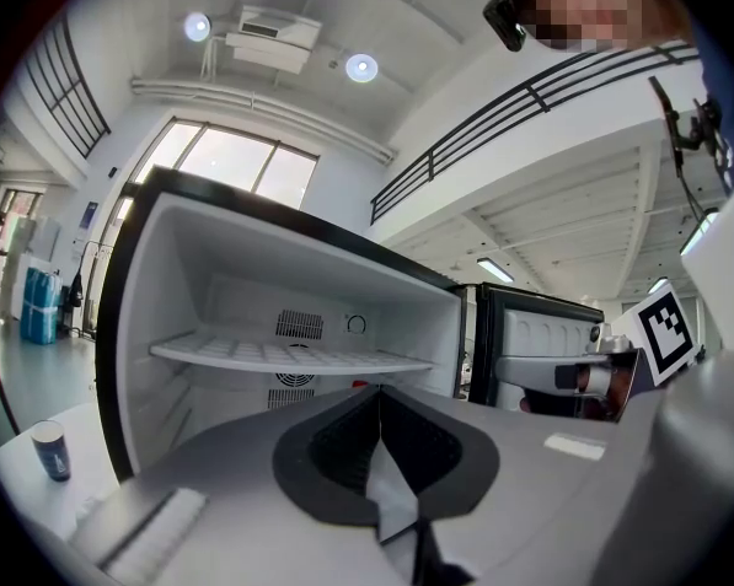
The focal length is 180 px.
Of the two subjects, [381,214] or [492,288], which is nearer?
[492,288]

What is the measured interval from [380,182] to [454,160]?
7.613 feet

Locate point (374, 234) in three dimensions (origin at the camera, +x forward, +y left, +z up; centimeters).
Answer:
(301.5, -11.8, 98.9)

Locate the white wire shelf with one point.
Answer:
(290, 354)

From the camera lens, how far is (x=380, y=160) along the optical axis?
12.059 feet

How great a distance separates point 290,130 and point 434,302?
461.6cm

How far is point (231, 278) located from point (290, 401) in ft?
0.807

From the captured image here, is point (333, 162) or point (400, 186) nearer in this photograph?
point (400, 186)

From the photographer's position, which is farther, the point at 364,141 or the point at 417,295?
the point at 364,141

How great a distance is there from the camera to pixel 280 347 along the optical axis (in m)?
0.305

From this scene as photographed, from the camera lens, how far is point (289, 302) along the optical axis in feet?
1.087

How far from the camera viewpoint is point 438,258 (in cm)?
328.1

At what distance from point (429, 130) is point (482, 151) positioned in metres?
1.742

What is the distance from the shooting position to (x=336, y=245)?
16.5 cm

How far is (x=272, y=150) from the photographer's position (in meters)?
3.066

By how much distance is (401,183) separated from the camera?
9.067ft

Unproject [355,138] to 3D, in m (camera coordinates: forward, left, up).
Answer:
(3.227, 0.269, 3.245)

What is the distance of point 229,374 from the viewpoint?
259 millimetres
